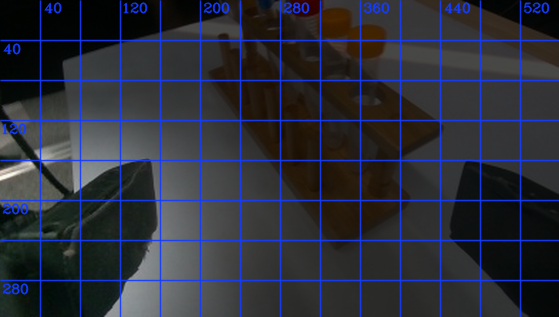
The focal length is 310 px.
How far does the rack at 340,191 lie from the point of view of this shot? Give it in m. Depth: 0.235 metres.
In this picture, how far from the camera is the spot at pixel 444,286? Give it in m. 0.201 metres.
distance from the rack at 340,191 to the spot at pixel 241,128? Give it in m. roughly 0.123 metres
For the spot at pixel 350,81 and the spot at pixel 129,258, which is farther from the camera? I think the spot at pixel 350,81.
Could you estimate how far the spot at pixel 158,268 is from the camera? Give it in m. 0.217 metres from the camera.
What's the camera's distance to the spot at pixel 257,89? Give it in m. Estimated at 0.259 metres.
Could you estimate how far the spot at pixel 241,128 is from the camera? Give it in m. Close to 0.306 metres.
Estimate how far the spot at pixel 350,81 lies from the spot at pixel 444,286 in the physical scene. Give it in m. About 0.144 metres.
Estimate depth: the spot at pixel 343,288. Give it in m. The depth is 0.203 metres.
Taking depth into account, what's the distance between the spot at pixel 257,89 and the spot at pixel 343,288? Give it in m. roughly 0.164 metres
